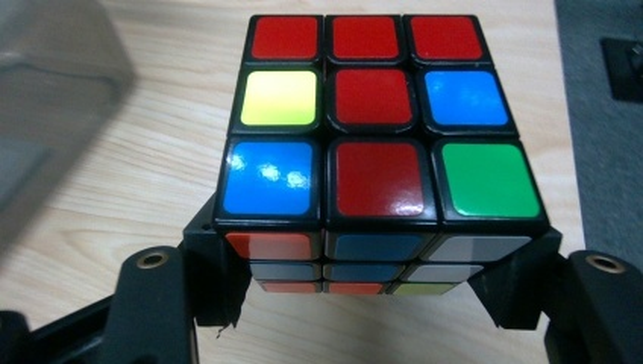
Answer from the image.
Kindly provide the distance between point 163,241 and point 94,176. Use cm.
6.4 cm

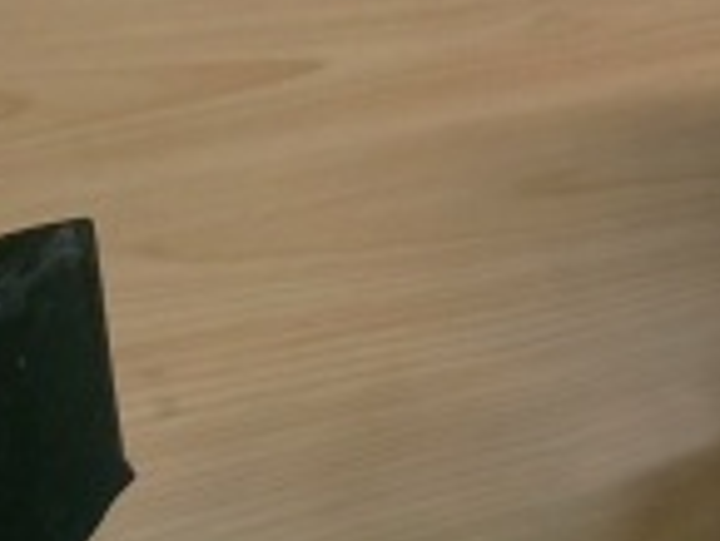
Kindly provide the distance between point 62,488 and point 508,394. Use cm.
15.6 cm

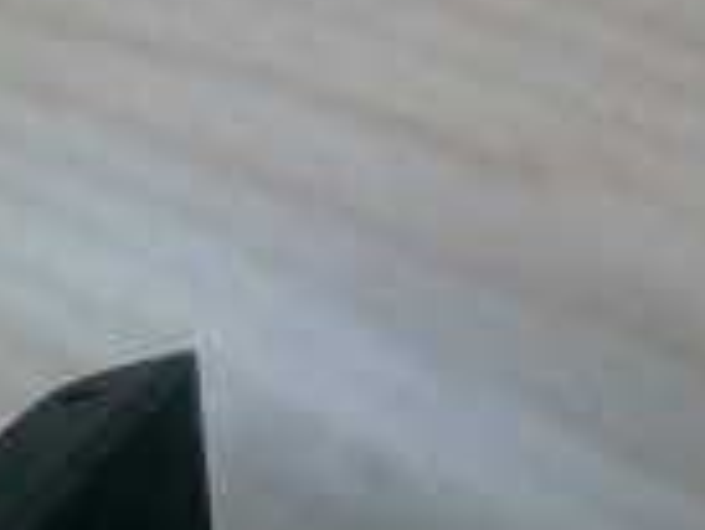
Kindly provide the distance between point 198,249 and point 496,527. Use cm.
4.9 cm

